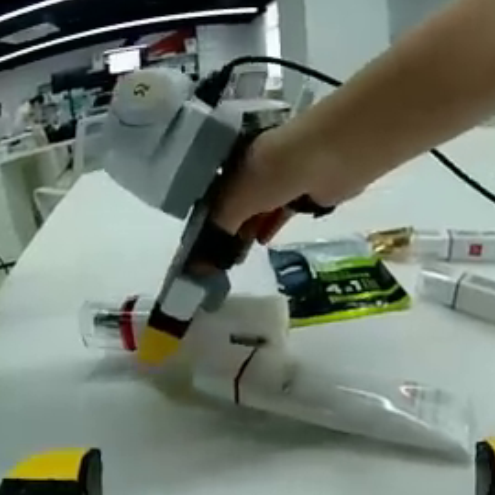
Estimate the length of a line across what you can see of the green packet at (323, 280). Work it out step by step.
True size ≈ 11.5 cm
Opposite edges: (279, 288), (390, 270)
Size in the image = √((390 - 279)² + (288 - 270)²) = 112 px
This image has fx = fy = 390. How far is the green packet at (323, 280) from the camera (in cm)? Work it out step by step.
Depth = focal length × true size / size in the image = 390 × 11.5 / 112 = 40.0 cm
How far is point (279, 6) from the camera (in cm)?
301.7
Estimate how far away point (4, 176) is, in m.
1.989
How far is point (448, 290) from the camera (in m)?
0.332
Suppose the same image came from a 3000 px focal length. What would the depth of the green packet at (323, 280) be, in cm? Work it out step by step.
Depth = focal length × true size / size in the image = 3000 × 11.5 / 112 = 308.0 cm
